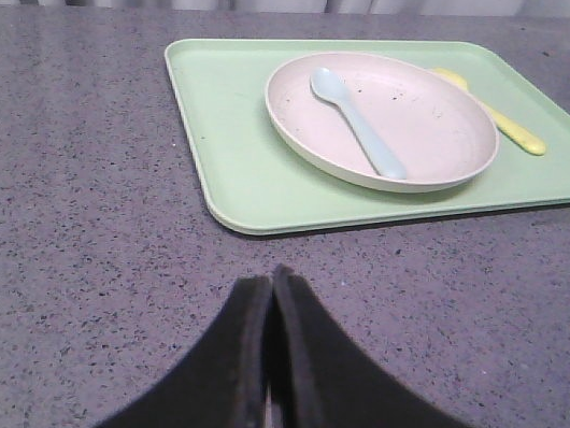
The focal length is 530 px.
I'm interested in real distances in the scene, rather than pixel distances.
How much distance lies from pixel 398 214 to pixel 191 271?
0.149m

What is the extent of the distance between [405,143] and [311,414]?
41.0 centimetres

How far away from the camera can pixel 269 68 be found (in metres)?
0.524

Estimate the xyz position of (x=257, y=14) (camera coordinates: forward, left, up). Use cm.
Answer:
(62.6, 3.3, 24.0)

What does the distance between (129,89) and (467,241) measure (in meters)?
0.307

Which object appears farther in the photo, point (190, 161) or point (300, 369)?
point (190, 161)

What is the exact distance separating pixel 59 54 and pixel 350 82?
10.91 inches

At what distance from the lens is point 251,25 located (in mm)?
599

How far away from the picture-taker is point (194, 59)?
1.684 ft

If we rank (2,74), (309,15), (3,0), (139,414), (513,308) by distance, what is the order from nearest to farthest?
(139,414), (513,308), (2,74), (3,0), (309,15)

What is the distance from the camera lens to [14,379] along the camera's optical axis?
0.258 meters

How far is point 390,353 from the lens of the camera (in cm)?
30.6

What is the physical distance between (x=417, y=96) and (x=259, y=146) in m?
0.181

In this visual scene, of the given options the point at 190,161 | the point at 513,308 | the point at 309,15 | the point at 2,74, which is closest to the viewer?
the point at 513,308

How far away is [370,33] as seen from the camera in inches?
25.06

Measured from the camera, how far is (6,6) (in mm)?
533

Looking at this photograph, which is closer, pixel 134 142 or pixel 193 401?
pixel 193 401

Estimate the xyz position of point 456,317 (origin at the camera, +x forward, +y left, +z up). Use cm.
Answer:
(33.4, -10.6, -6.4)

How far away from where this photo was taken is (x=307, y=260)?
0.347 m

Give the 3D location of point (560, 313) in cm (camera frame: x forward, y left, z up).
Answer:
(35.1, -17.7, -6.4)

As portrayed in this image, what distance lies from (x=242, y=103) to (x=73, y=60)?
0.537ft

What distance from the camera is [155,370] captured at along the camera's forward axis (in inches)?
10.77

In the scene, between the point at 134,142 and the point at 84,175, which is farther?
the point at 134,142
